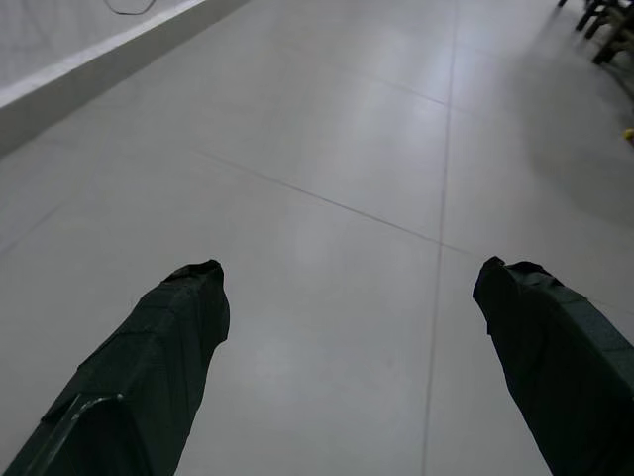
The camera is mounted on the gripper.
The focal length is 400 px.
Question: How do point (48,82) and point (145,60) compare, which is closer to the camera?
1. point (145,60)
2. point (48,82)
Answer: 2

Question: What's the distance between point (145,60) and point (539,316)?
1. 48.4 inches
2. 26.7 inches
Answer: 1

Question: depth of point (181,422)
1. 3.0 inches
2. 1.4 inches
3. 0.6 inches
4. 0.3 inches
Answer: 1

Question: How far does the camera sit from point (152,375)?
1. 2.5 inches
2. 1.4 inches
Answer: 1

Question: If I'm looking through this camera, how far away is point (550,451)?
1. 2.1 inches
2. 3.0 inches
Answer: 2

